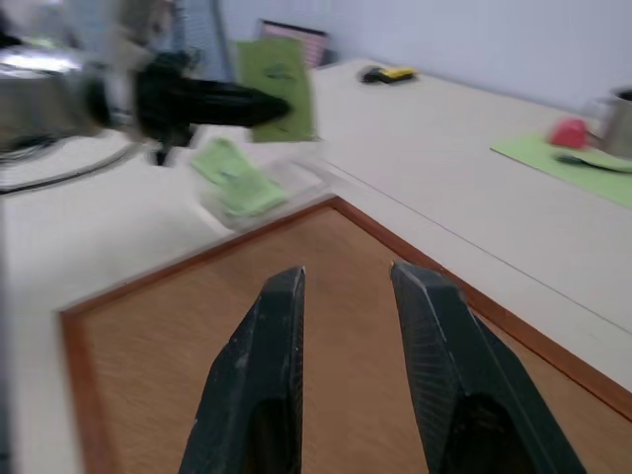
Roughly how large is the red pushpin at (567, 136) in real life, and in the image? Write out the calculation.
True size ≈ 3.9 cm
Edge pixels: (567, 119), (567, 147)
Size in the image = 147 - 119 = 28 px
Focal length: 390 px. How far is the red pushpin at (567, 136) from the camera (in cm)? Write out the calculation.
Distance from the camera = focal length * true size / size in the image = 390 * 3.9 / 28 = 54.3 cm
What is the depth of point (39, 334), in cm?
30.7
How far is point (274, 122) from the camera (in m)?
0.278
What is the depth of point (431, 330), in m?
0.070
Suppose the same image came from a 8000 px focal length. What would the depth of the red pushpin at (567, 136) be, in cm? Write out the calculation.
Distance from the camera = focal length * true size / size in the image = 8000 * 3.9 / 28 = 1114.3 cm
